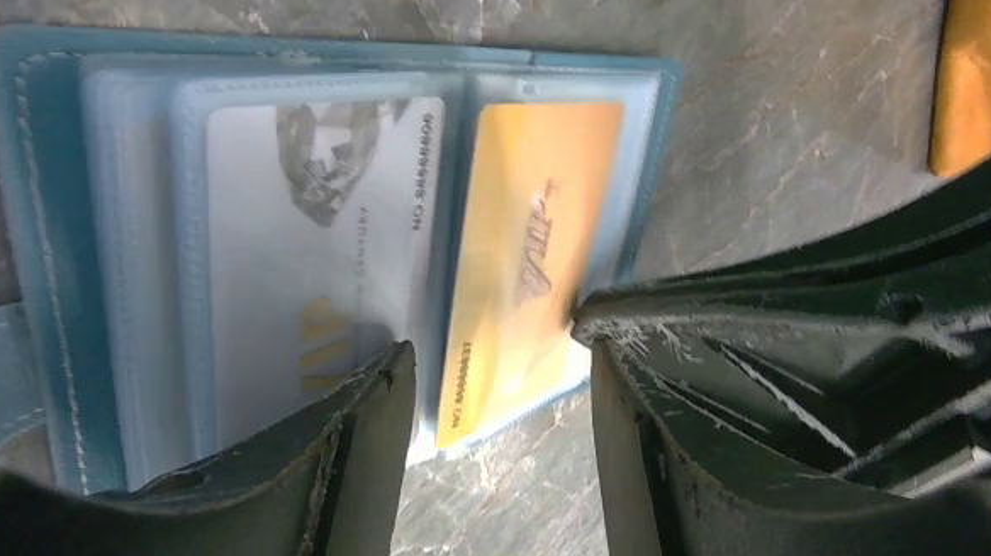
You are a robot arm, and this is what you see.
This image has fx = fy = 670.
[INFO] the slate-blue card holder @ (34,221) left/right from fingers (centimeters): left by 7.0
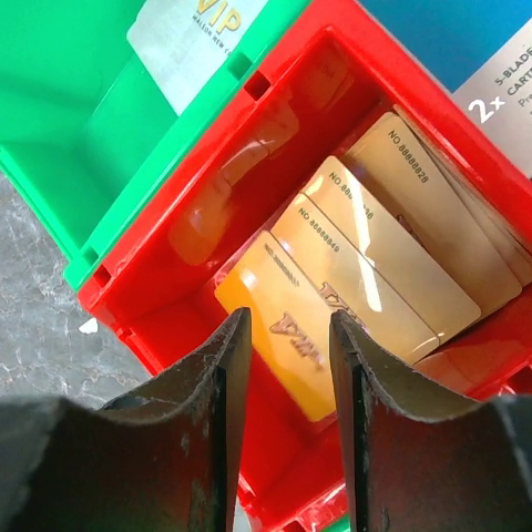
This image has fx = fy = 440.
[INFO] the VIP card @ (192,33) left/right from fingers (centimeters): left by 4.4
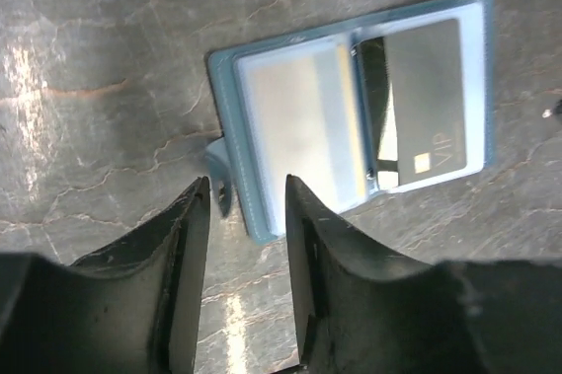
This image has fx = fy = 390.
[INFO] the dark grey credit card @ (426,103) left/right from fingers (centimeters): right by 10.0
